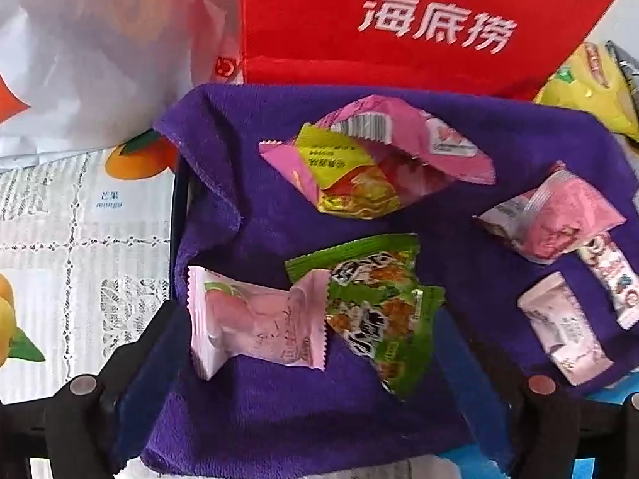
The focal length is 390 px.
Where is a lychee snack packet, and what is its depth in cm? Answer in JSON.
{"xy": [376, 155], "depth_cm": 18.1}
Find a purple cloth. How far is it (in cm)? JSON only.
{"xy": [260, 422], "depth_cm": 16.9}
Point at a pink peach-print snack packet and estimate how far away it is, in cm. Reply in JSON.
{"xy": [551, 220], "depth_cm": 19.8}
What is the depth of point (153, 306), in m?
0.19
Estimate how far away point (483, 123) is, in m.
0.26
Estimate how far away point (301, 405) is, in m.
0.18
